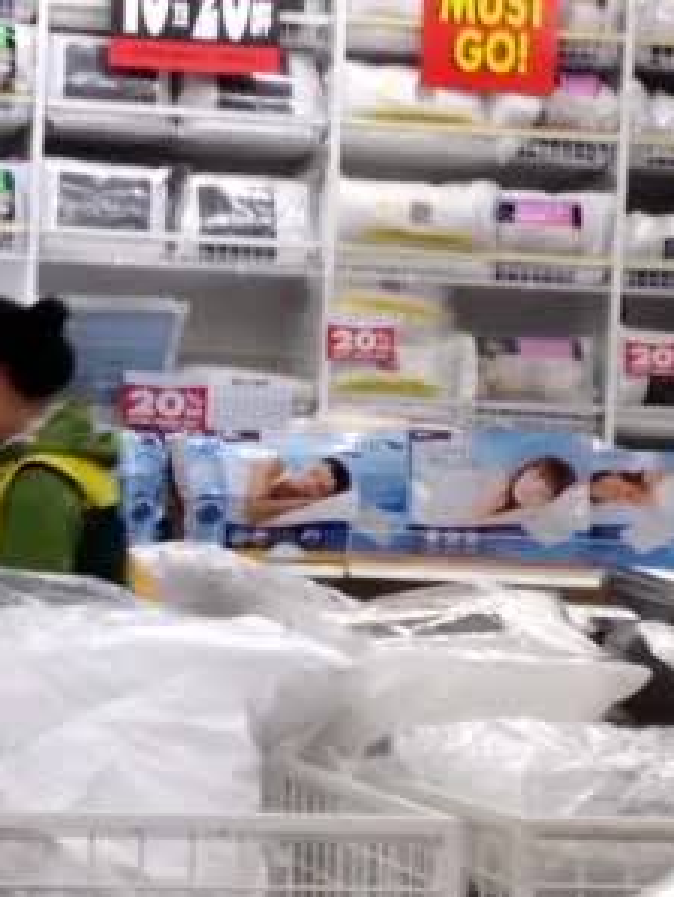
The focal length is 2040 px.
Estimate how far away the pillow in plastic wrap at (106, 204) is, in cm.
541.0
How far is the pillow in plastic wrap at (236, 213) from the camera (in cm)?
546.5
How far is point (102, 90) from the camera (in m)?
5.402
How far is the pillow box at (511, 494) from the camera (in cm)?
356.6
